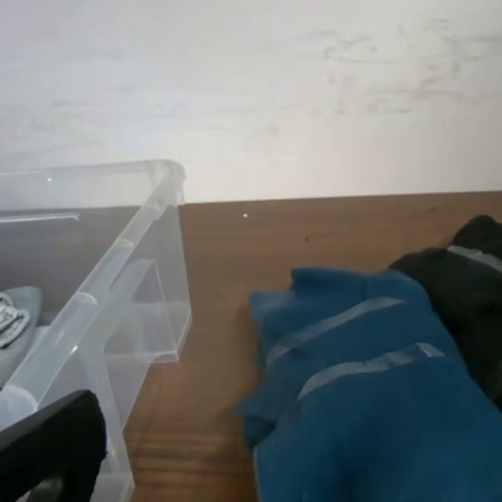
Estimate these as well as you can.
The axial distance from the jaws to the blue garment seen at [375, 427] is 7.7 cm.
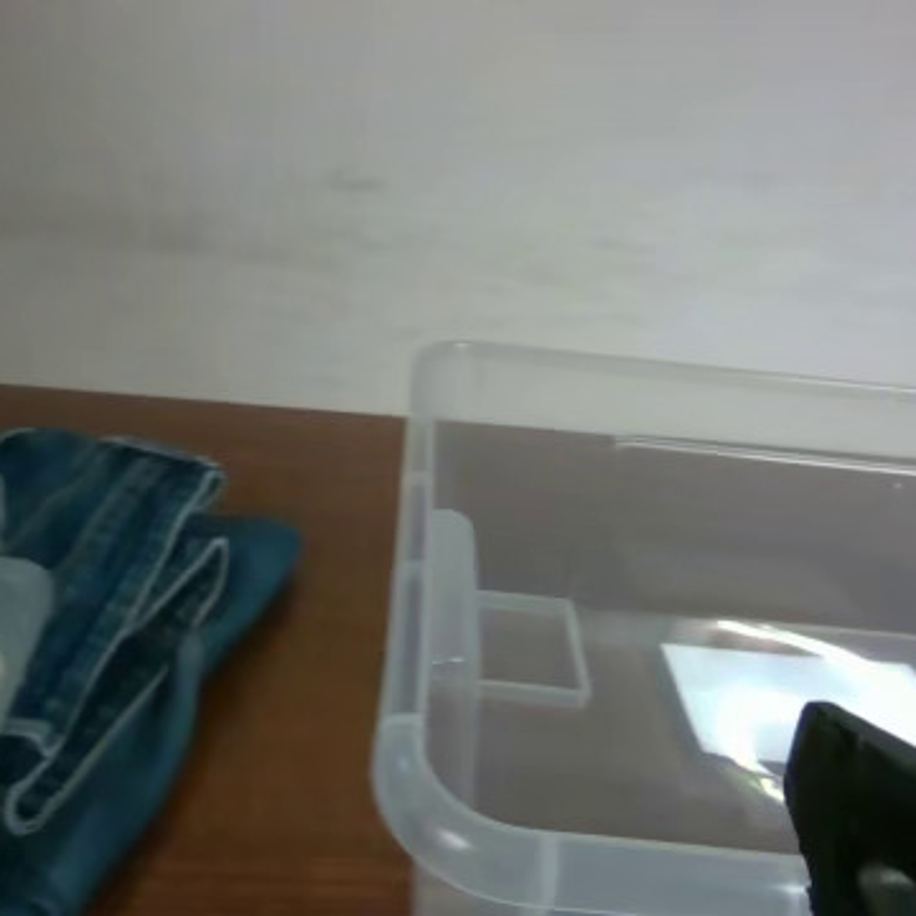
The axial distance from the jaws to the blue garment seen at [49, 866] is 10.1 cm.
